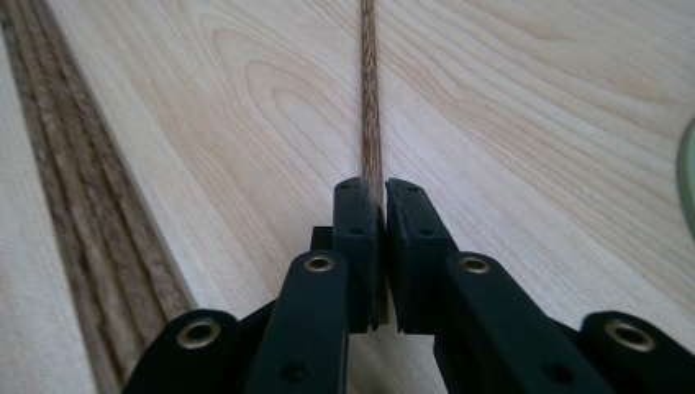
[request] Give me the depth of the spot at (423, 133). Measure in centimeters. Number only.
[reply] 13.6
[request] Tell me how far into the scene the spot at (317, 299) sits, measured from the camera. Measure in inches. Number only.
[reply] 2.4
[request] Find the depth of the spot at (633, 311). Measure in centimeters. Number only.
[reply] 10.2
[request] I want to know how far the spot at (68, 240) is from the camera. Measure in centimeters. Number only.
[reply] 11.0
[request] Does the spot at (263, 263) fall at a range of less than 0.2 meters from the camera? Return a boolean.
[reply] true
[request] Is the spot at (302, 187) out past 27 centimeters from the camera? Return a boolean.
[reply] false
